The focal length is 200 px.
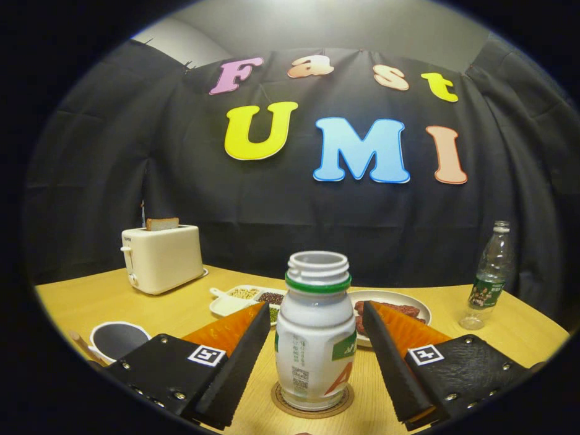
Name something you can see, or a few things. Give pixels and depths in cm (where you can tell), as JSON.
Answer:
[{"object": "divided tray", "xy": [243, 299], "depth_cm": 38.4}, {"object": "round coaster", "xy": [313, 414]}, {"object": "cup", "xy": [117, 340]}, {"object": "tabletop", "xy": [512, 330]}, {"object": "clear plastic bottle", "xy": [487, 278]}, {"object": "white bottle", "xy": [314, 333], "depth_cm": 9.7}]

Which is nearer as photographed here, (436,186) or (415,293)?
(415,293)

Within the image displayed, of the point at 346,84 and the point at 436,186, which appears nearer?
the point at 436,186

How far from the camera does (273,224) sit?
0.717 m

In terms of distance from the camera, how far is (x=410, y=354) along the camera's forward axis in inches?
2.27

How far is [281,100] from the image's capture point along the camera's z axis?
28.71 inches

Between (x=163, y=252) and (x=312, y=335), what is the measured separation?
44.7 cm

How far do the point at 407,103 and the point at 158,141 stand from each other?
1250 millimetres

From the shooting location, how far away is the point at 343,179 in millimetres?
663

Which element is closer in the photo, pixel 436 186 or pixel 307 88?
pixel 436 186

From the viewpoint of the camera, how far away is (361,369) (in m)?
0.160

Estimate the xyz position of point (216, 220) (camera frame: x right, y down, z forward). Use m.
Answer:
(-0.293, 0.012, 0.775)

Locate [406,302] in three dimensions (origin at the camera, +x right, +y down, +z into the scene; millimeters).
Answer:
(236, 201, 332)

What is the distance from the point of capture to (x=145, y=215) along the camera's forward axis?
0.891m

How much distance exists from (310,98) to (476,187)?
0.786 m

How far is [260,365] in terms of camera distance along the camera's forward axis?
0.600 ft

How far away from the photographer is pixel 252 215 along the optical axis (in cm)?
73.7

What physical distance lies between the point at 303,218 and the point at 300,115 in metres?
0.464
